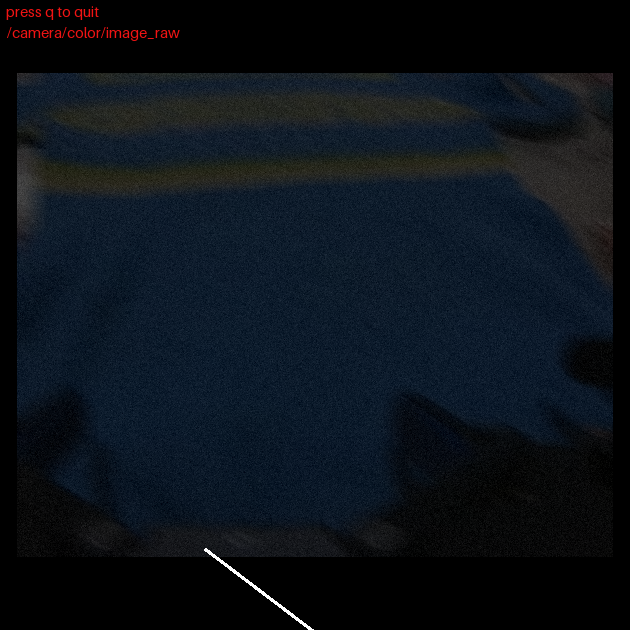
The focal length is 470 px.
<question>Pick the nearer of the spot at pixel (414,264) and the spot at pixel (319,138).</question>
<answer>spot at pixel (414,264)</answer>
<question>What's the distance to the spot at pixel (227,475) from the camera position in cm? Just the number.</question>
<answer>15.7</answer>
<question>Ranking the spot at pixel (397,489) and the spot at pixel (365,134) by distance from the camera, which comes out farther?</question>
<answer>spot at pixel (365,134)</answer>
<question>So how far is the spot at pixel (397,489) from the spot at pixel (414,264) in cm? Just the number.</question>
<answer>12.5</answer>
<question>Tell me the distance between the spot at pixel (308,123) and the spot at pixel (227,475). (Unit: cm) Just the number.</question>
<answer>24.9</answer>
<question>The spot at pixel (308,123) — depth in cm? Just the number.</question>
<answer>31.4</answer>
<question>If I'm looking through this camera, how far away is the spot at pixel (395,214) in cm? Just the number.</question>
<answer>27.1</answer>
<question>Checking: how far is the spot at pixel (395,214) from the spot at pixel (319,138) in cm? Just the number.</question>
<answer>8.1</answer>
